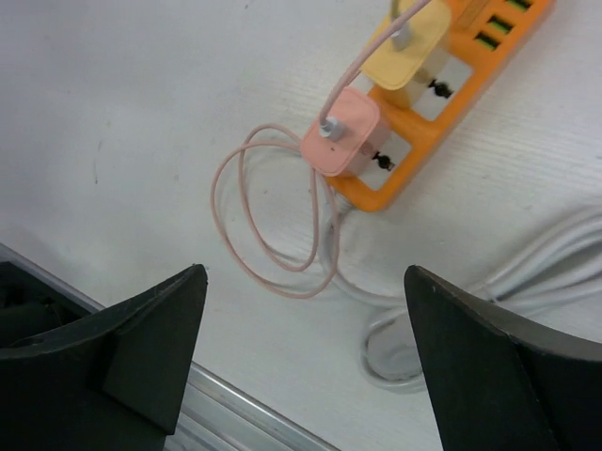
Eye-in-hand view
<question>Of the pink plug at [340, 143] and the orange power strip at [442, 103], which would the gripper's fingertips have to travel farther to reach?</question>
<answer>The orange power strip</answer>
<question>If the yellow plug at [409, 52] stays perfectly still, does the gripper have to move to the right to line up with it?</question>
<answer>Yes</answer>
<question>Does pushing the gripper 40 millimetres ahead make its fingertips overshoot the yellow plug at [409, 52]?</question>
<answer>No</answer>
<question>Looking from the yellow plug at [409, 52] in the image, is the pink plug at [340, 143] up or down?</question>
<answer>Down</answer>
